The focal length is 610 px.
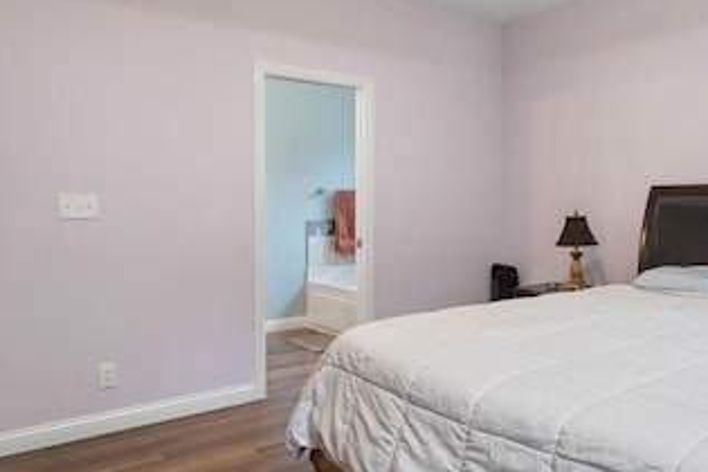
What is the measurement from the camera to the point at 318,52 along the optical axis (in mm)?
3987

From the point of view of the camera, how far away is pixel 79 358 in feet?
11.5

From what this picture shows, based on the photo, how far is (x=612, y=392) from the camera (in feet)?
4.82

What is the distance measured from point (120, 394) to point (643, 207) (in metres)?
3.21

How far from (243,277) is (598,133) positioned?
249 centimetres

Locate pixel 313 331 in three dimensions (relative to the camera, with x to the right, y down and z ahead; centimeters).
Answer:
(-30, 84, 580)

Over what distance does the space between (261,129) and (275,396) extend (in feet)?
5.36

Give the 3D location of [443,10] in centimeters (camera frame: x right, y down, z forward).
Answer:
(70, -172, 444)

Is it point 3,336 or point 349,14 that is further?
point 349,14

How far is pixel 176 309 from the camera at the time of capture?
12.2 ft

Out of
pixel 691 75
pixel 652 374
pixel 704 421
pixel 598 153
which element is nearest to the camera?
pixel 704 421

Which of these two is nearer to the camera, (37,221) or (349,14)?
(37,221)

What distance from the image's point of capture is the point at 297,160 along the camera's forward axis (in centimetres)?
614

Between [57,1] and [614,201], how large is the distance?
339 cm

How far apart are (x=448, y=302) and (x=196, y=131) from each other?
7.10 ft

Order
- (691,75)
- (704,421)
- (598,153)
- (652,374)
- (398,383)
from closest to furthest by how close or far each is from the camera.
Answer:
(704,421) < (652,374) < (398,383) < (691,75) < (598,153)

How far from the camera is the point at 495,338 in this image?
6.91 feet

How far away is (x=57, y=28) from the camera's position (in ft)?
10.9

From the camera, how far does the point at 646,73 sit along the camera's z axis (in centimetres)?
357

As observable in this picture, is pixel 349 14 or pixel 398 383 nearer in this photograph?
pixel 398 383

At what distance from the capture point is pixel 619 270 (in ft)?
12.9

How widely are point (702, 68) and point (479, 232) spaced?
210 cm

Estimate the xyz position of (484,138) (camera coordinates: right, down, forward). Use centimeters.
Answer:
(106, -79, 472)
